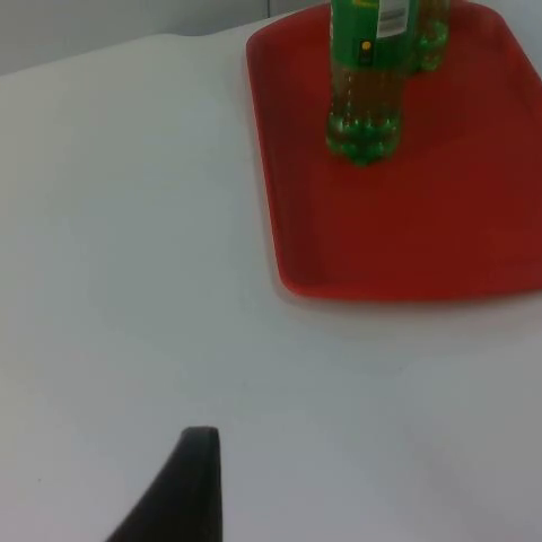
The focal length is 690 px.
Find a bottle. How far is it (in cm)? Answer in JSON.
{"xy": [373, 31], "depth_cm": 48.4}
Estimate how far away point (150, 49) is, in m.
0.722
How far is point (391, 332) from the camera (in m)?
0.475
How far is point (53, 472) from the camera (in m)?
0.425
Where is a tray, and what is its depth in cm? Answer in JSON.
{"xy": [480, 206], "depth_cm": 54.3}
